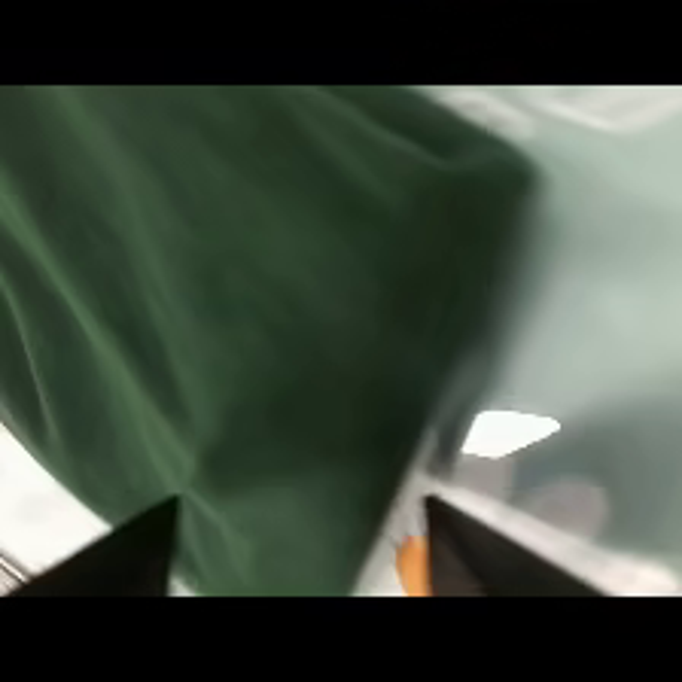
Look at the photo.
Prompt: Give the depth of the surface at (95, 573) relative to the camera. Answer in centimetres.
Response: about 14.0 centimetres

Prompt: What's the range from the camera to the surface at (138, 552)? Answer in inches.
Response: about 6.2 inches

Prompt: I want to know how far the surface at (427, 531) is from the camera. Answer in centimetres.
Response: about 18.8 centimetres

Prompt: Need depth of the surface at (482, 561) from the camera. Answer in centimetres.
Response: about 15.3 centimetres

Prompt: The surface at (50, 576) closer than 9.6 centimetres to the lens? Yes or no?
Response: no

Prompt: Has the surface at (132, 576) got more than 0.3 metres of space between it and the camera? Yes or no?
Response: no

